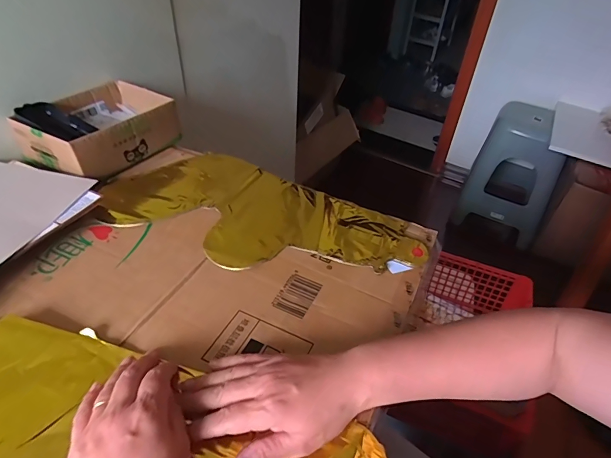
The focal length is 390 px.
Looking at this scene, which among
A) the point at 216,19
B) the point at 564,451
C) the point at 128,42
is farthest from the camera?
the point at 216,19

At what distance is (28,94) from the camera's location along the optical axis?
0.704 metres

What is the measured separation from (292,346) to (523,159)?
1.944 m

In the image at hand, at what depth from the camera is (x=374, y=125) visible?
2812 millimetres

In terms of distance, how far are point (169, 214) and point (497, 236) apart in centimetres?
179.1

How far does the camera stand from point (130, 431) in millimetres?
287

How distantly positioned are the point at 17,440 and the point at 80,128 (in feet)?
1.414

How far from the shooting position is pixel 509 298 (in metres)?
0.903

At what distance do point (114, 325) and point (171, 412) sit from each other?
0.135m

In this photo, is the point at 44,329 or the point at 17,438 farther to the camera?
the point at 44,329

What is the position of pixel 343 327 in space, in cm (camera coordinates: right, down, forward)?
(4.3, 10.9, 42.4)

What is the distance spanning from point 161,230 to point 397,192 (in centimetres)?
187.9

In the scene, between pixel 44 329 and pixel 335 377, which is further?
pixel 44 329

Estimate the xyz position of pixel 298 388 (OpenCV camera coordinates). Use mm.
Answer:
(-4, 130, 316)

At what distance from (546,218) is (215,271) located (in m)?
1.846

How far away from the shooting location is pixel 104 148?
57.8 cm

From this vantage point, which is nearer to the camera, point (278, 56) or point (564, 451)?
point (564, 451)

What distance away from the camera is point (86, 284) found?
45.3 cm

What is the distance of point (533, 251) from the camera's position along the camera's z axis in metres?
1.871

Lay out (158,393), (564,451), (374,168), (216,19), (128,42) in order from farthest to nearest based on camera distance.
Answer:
(374,168)
(216,19)
(128,42)
(564,451)
(158,393)

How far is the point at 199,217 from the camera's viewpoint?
537mm

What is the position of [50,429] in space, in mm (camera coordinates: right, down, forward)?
(-203, 162, 334)

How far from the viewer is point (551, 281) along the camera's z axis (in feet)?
6.068
